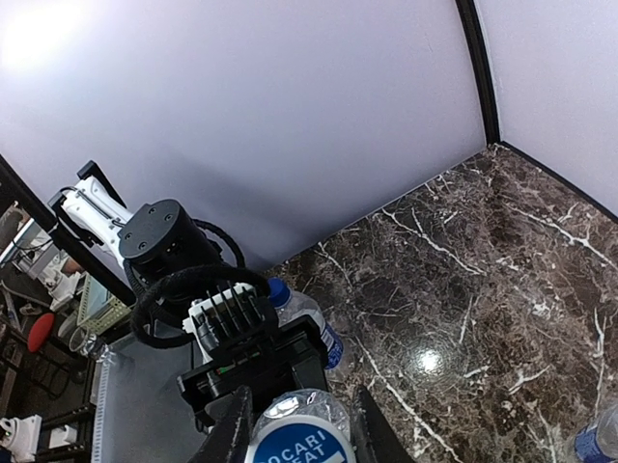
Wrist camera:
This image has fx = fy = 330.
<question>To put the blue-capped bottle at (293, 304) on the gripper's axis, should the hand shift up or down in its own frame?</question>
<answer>In the gripper's own frame, the vertical direction toward the blue-capped bottle at (293, 304) is down.</answer>
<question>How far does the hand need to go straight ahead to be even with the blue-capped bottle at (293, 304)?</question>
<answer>I'd say 23.9 cm.</answer>
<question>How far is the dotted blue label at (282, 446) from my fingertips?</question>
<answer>The fingertips are 2.5 cm from the dotted blue label at (282, 446).</answer>
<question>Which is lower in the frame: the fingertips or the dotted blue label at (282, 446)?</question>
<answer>In the frame, the dotted blue label at (282, 446) appears lower than the fingertips.</answer>
